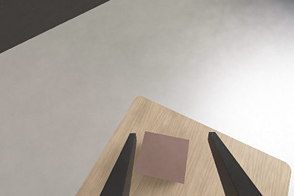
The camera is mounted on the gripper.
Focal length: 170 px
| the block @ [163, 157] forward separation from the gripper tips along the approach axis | 6.2 cm. |
